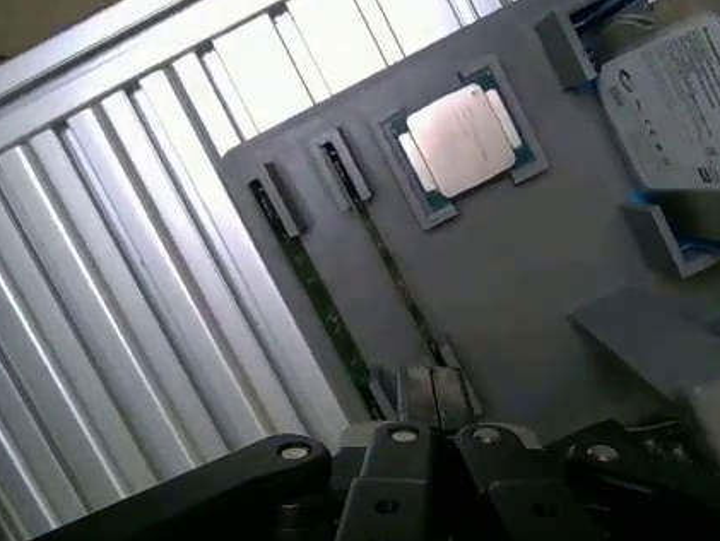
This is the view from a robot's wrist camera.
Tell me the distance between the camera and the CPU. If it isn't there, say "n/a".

29.7 centimeters

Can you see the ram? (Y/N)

Y

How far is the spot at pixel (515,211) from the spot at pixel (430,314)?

6.3 centimeters

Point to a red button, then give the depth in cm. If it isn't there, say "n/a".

n/a

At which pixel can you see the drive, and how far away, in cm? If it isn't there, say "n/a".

(712,129), 22.0 centimeters

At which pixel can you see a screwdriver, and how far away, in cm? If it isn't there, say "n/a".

n/a

